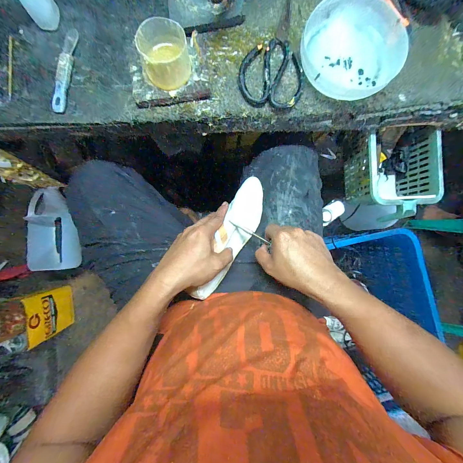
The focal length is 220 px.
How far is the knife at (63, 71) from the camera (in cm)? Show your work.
Opposite edges: (71, 28), (56, 113)
True span across the line of sight ≈ 13.1 cm
Span in the image = √((71 - 56)² + (113 - 28)²) = 86 px
Distance from the camera = focal length · true span / span in the image = 220 · 13.1 / 86 = 33.5 cm
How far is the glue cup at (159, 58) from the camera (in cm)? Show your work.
Opposite edges: (153, 17), (175, 90)
True span across the line of sight ≈ 11.1 cm
Span in the image = √((175 - 153)² + (90 - 17)²) = 76 px
Distance from the camera = focal length · true span / span in the image = 220 · 11.1 / 76 = 32.1 cm
